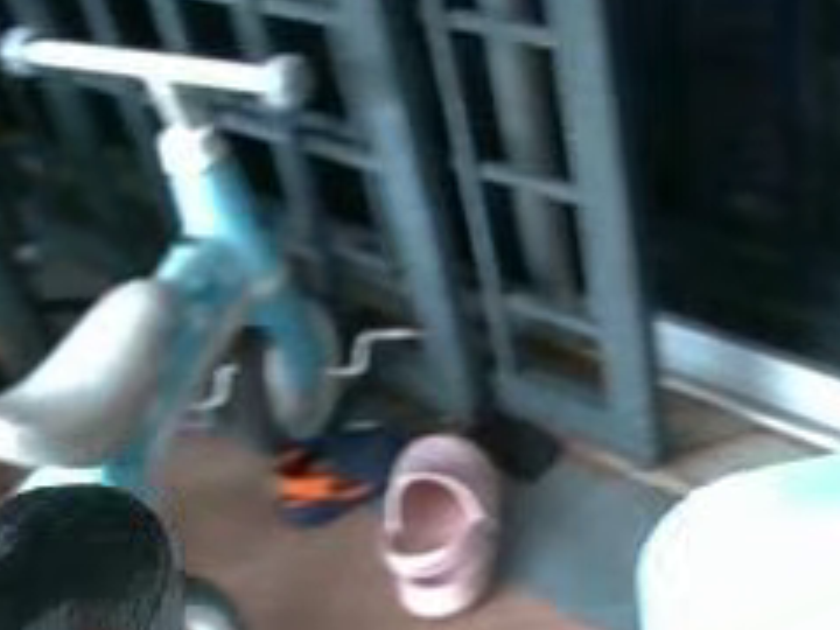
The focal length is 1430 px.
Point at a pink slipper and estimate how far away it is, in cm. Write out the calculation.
Position in the image: (439, 512)
Edge pixels: (441, 435), (441, 617)
Span in the image = 617 - 435 = 182 px
Real span ~ 16.5 cm
Depth = focal length * real span / span in the image = 1430 * 16.5 / 182 = 129.6 cm
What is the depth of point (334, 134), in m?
1.271
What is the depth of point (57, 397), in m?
1.091
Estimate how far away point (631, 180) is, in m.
1.075
